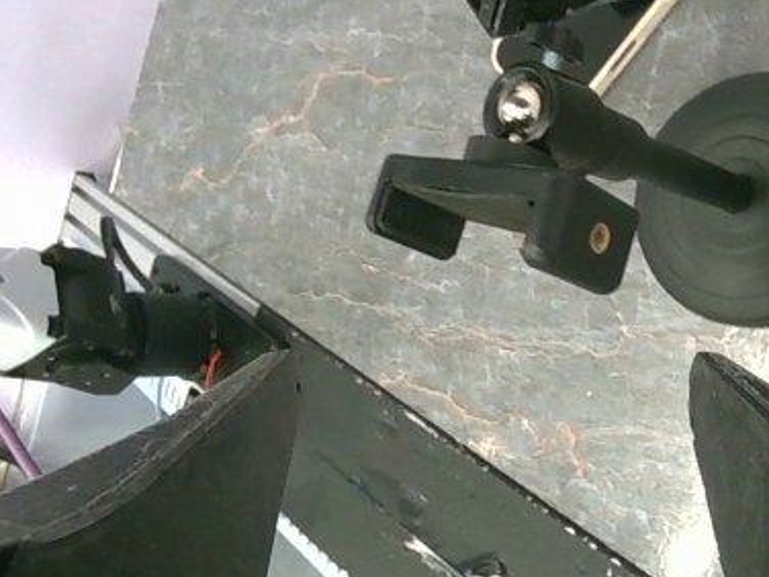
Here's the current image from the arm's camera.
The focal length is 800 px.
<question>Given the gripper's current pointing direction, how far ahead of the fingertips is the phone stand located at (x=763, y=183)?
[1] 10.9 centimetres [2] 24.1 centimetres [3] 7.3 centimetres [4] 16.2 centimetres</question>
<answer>4</answer>
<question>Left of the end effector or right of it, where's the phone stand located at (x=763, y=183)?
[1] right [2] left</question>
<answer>1</answer>
